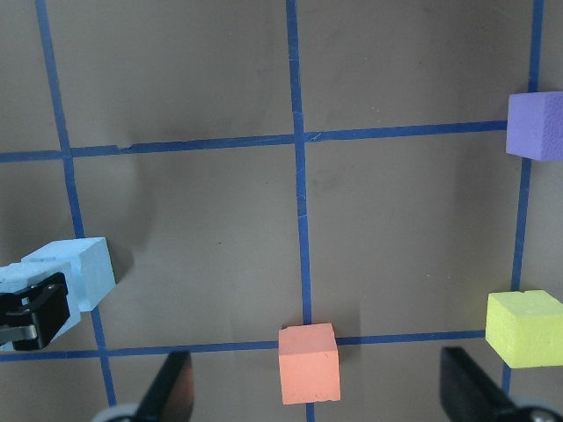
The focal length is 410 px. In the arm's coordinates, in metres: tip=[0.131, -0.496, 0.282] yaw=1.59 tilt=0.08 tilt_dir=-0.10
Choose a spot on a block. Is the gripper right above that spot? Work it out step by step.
Block: pixel (310, 371)
Spot straight below the gripper: (297, 214)
Error right in the picture ≈ 0.010 m
Error up in the picture ≈ -0.154 m
Picture right, in the arm's axes = (cos(yaw), sin(yaw)) = (cos(1.59), sin(1.59)) = (-0.019, 1.000)
Picture up, in the arm's axes = (-sin(yaw), cos(yaw)) = (-1.000, -0.019)
Move = error right × picture right + error up × picture up = 0.010 × (-0.019, 1.000) + (-0.154) × (-1.000, -0.019) = (0.154, 0.013) m
New position = tip + move = (0.131, -0.496) + (0.154, 0.013) = (0.285, -0.483) m
Length of the move = √(0.154² + 0.013²) = 0.155 m
Lined up (within 0.02 m)? 0.155 ≥ 0.02, so no
